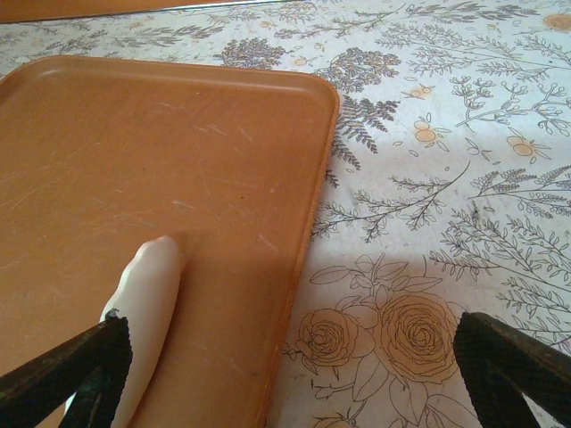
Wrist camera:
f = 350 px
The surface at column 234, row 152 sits 8.7in from the camera.
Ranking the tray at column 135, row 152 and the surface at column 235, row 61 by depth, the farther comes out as the surface at column 235, row 61.
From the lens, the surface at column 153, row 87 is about 10.5in away.
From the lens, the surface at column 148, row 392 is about 5.7in away.
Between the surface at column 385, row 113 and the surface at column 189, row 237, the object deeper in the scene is the surface at column 385, row 113.
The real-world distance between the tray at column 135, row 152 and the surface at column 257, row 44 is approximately 5.9in.
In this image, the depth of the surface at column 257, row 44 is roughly 11.8in.
